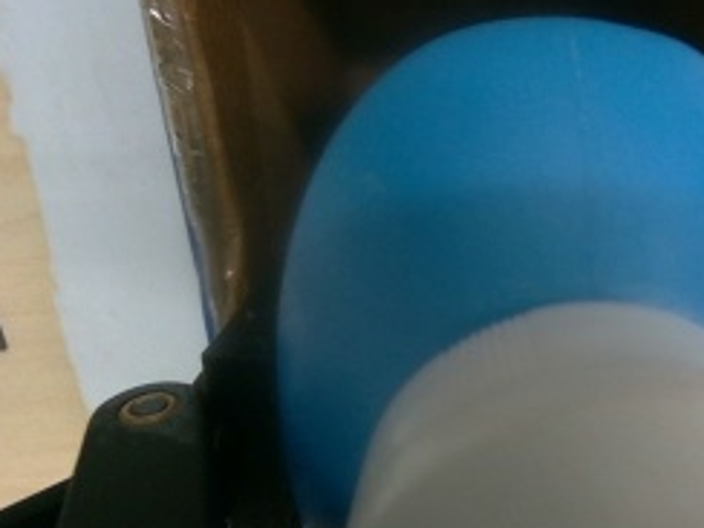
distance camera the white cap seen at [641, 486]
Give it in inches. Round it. ~2 in
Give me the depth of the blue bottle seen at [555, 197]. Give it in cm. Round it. ~8 cm
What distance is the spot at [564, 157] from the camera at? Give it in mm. ~76 mm
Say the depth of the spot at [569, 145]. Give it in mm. ~76 mm
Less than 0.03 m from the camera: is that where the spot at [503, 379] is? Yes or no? no
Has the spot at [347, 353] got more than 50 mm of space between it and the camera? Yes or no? yes
